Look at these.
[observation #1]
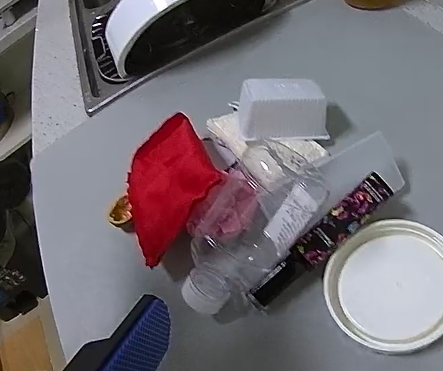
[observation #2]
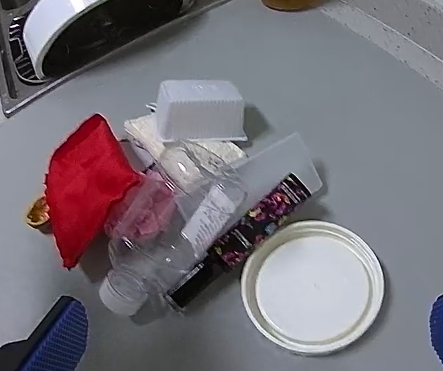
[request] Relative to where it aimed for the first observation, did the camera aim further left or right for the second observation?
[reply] Right.
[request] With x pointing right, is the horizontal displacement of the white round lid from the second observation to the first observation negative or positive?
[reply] Positive.
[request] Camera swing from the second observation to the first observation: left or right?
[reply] Left.
